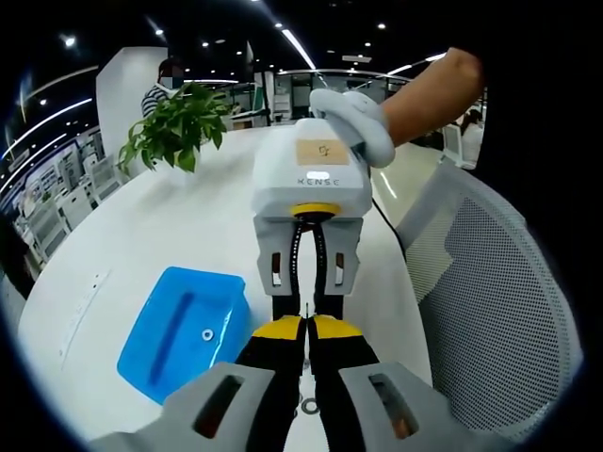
> What's the additional depth of the spot at (416, 201) compared with the spot at (442, 278)? Round it.
By about 0.08 meters.
> How far does the spot at (223, 206) sit from the spot at (233, 171)? Round it.
Around 0.25 meters.
> checking depth order, the spot at (233, 171) or the spot at (157, 277) nearer the camera?
Closer: the spot at (157, 277)
> Please tell me whether the spot at (400, 70) or the spot at (180, 230) is farther from the camera.
The spot at (400, 70) sits farther back.
> Depth of the spot at (223, 206) from the viewer? Round it.
About 0.45 meters from the camera.
